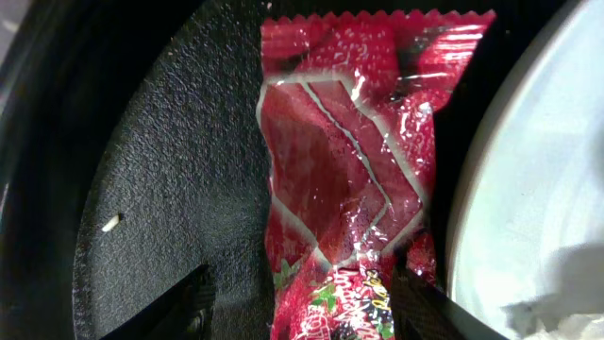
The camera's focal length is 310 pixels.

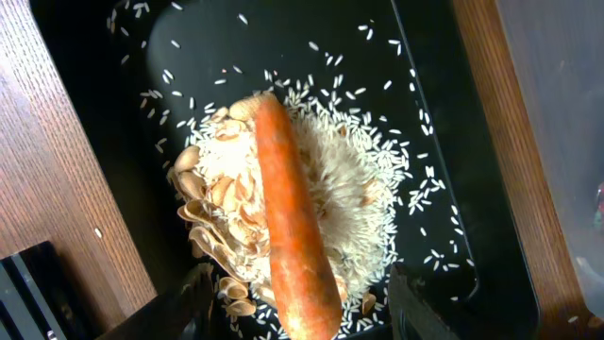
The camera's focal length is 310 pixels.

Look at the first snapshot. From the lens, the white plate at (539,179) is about 8.6 centimetres away.
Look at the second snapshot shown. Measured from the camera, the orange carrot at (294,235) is 15.9 centimetres away.
